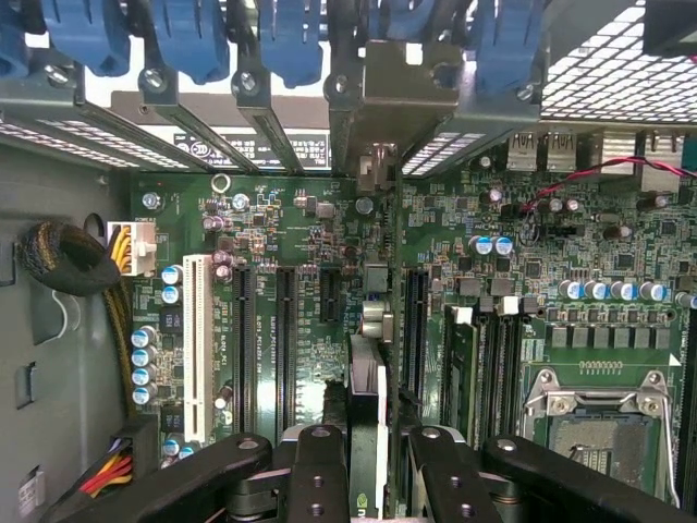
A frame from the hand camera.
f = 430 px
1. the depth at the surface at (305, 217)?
About 20.4 centimetres from the camera.
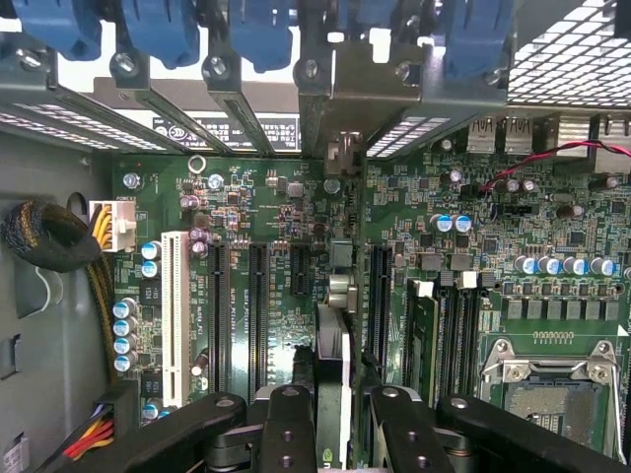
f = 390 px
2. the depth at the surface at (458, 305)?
About 19.9 centimetres from the camera.
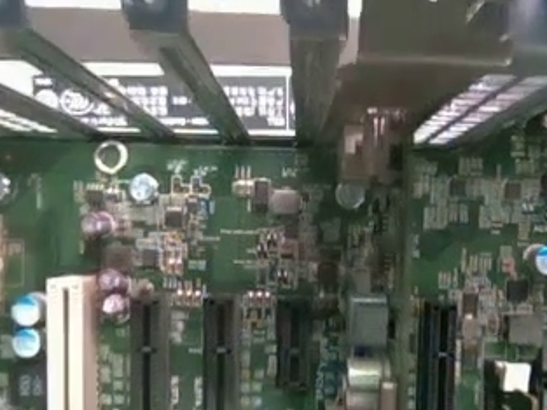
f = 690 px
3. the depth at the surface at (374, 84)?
About 11.2 centimetres from the camera.
